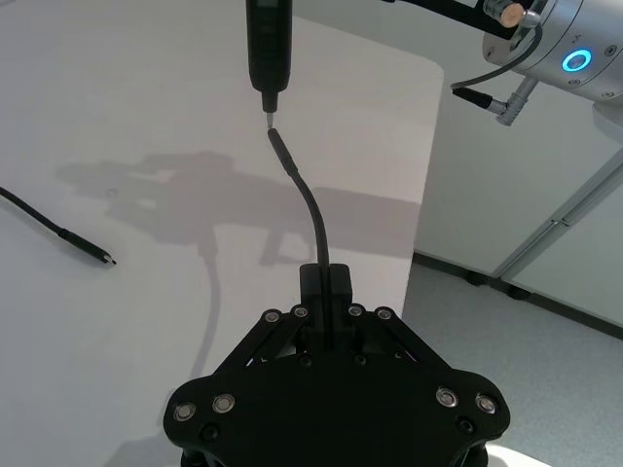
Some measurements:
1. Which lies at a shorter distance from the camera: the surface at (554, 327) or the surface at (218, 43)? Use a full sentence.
From the camera's viewpoint, the closer of the surface at (554, 327) and the surface at (218, 43) is the surface at (218, 43).
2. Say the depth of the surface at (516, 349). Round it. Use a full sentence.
Seen from the camera, the surface at (516, 349) lies at a depth of 114 cm.
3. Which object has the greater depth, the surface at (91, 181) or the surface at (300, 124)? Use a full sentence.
Of the surface at (91, 181) and the surface at (300, 124), the camera is farther from the surface at (300, 124).
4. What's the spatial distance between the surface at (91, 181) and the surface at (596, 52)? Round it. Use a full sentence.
As the crow flies, the surface at (91, 181) to the surface at (596, 52) is 34 cm.
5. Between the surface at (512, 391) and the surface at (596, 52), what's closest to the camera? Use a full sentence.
Comparing how far the surface at (512, 391) and the surface at (596, 52) are from the camera, the nearer is the surface at (596, 52).
